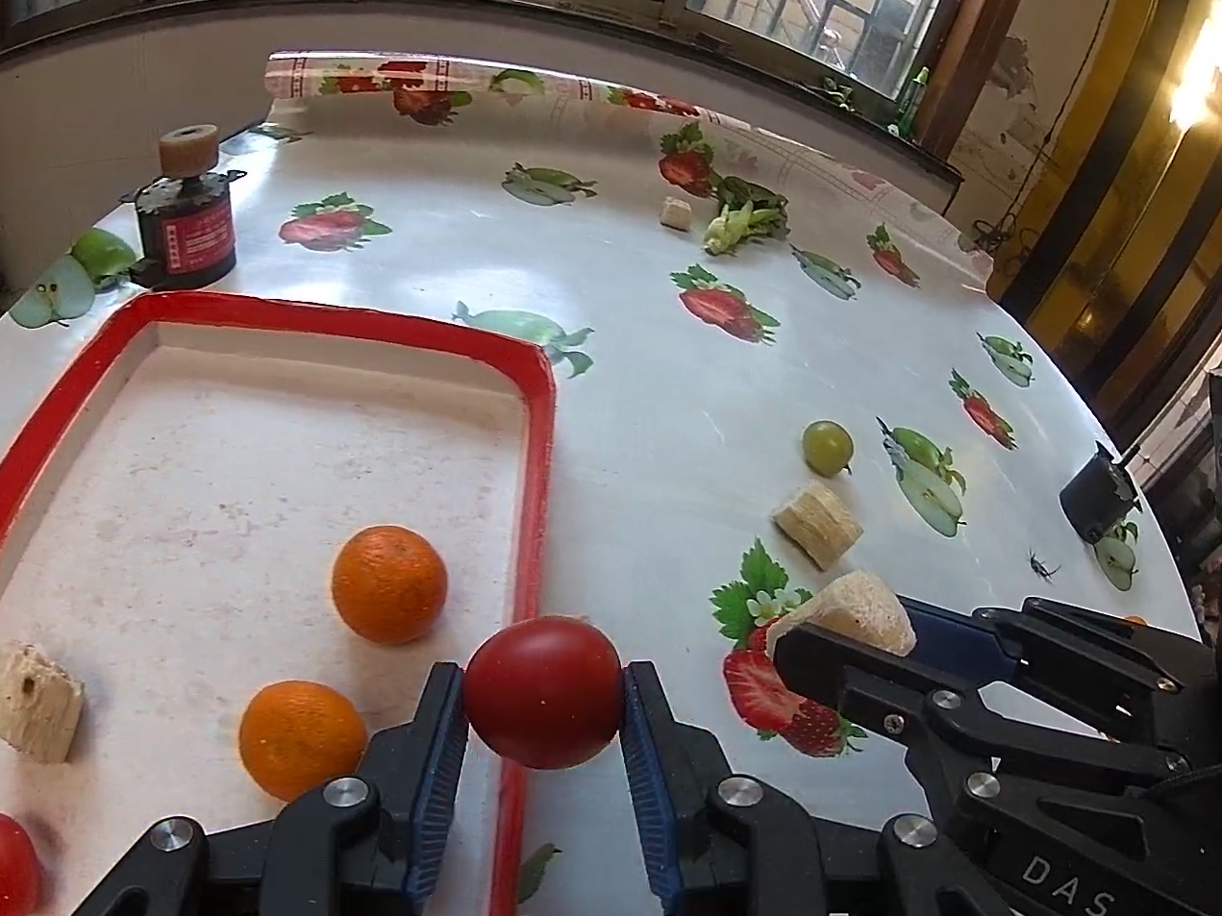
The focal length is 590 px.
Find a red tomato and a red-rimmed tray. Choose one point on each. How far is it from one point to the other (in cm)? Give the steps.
Red tomato: at (546, 683), depth ≈ 10.9 cm
Red-rimmed tray: at (306, 340), depth ≈ 24.5 cm
Gap across the image ≈ 15.6 cm
Depth gap = 24.5 − 10.9 = 13.6 cm
Straight-line distance = √(gap across the image² + depth gap²) = √(15.6² + 13.6²) = 20.7 cm
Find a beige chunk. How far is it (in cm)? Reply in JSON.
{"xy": [856, 606], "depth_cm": 13.7}
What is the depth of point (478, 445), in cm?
24.3
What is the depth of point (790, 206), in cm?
52.6
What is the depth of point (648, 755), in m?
0.091
